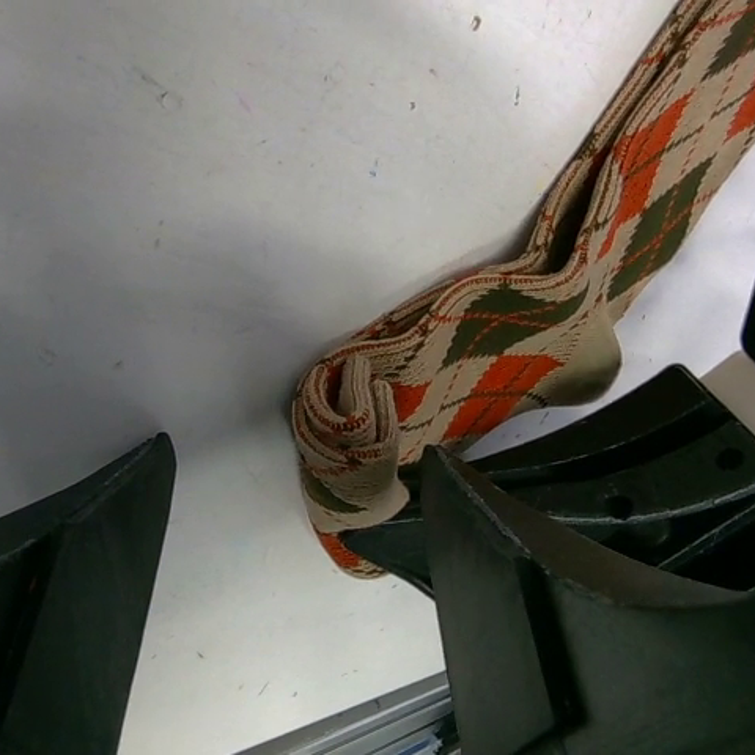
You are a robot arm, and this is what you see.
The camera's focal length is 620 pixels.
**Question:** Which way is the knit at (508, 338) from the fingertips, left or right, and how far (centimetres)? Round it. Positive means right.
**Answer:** 7

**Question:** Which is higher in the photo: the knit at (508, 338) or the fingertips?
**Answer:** the knit at (508, 338)

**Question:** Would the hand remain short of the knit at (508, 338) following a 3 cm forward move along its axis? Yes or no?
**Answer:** yes

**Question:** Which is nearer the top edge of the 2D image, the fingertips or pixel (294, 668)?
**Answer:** the fingertips

